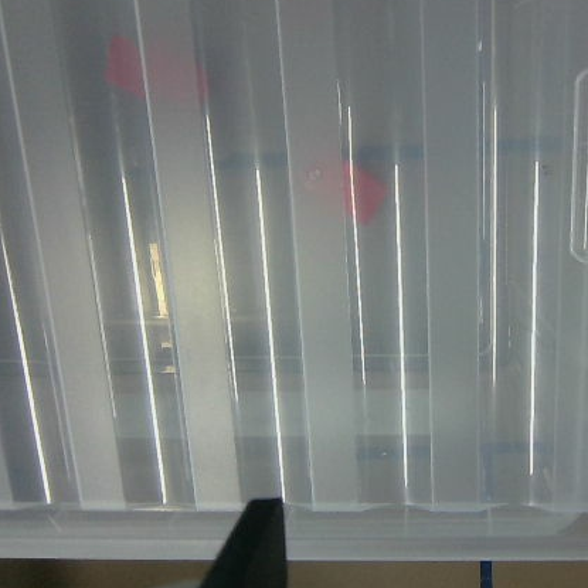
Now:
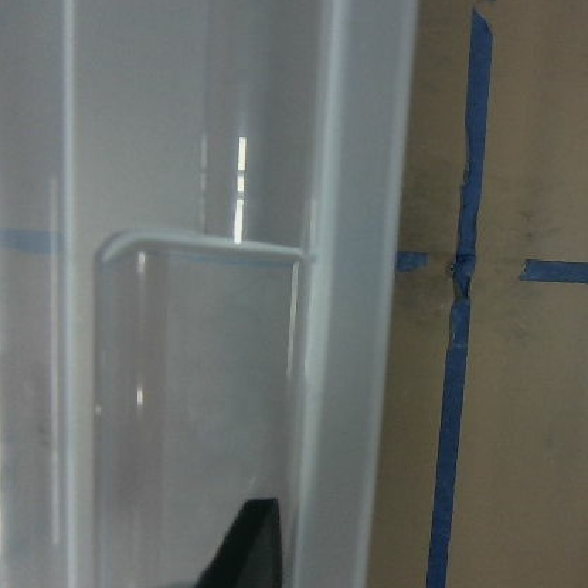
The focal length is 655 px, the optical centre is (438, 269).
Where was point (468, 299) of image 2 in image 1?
out of view
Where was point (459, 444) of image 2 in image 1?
out of view
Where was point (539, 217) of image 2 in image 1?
out of view
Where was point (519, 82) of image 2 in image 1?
out of view
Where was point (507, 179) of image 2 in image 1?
out of view
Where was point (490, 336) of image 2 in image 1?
out of view
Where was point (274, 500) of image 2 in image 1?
on the gripper
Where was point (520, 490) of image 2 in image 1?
out of view
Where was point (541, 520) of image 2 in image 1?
out of view
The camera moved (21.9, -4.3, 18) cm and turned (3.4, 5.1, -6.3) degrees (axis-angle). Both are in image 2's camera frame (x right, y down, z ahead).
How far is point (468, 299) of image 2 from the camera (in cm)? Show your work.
Match in image 1: out of view, so can't triangulate
Depth ≈ 31.7 cm
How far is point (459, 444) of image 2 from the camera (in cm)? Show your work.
Match in image 1: out of view, so can't triangulate
Depth ≈ 33.1 cm
